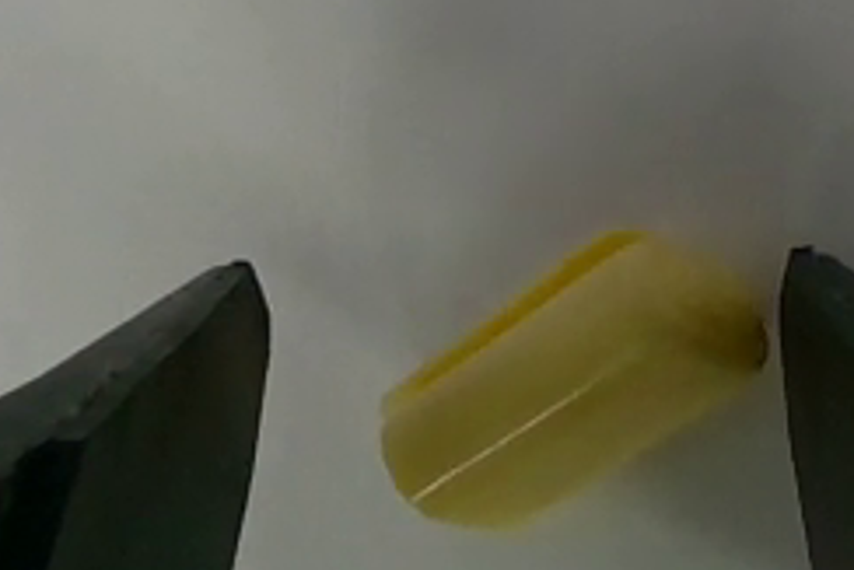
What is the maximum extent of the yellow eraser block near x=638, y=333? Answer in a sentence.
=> Measured end to end, the yellow eraser block near x=638, y=333 is approximately 43 mm.
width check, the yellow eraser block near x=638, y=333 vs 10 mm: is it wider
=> yep
